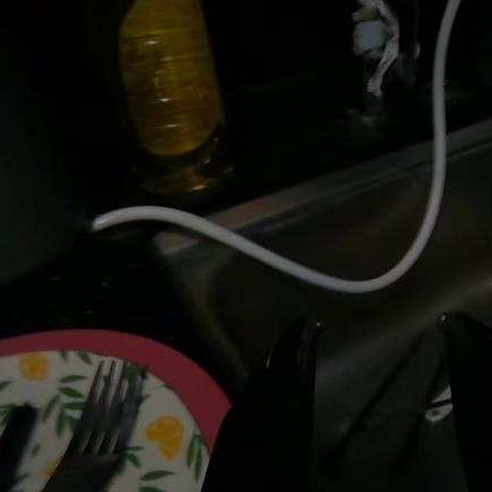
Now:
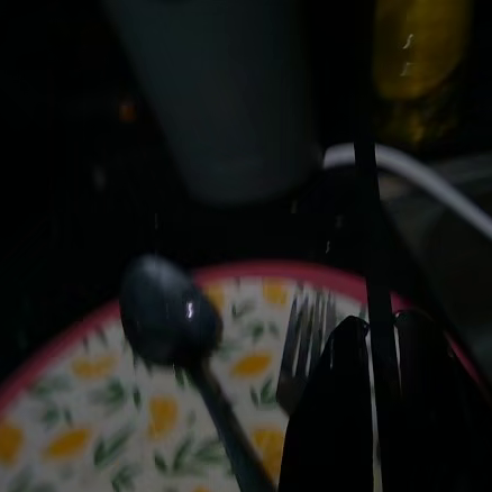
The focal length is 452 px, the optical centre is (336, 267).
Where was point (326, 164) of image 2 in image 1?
[94, 230]
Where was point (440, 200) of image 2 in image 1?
[225, 246]
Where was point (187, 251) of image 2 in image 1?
out of view
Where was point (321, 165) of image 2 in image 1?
[89, 231]
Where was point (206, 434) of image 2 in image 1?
out of view
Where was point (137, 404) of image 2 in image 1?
out of view
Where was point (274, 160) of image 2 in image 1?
[21, 231]
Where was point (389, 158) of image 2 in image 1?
[164, 216]
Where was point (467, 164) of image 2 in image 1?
[249, 209]
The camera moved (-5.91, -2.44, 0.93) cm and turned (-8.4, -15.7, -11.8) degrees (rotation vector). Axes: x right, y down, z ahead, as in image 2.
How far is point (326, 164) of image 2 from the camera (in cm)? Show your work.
Same point in image 1: (94, 230)
Lens distortion: small
With the camera's turn undone = (94, 230) rotated by (8.4, 15.7, 11.8) degrees = (249, 135)
Shift in x = 249 − 326 = -77 px
Pixels from centre = 249 − 336 = -87 px
Depth = (focal length × move right − pixels from centre × move ahead) ÷ shift = (452 × (-5.91) − (-87) × 0.93) ÷ (-77) = (-2671.32 − (-80.91)) ÷ (-77) = -2590.41 ÷ (-77) = 33.6 cm
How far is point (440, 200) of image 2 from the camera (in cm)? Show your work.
Same point in image 1: (225, 246)
Lens distortion: small
With the camera's turn undone = (225, 246) rotated by (8.4, 15.7, 11.8) degrees = (363, 171)
Shift in x = 363 − 440 = -77 px
Pixels from centre = 363 − 336 = 27 px
Depth = (focal length × move right − pixels from centre × move ahead) ÷ shift = (452 × (-5.91) − 27 × 0.93) ÷ (-77) = (-2671.32 − 25.11) ÷ (-77) = -2696.43 ÷ (-77) = 35.0 cm
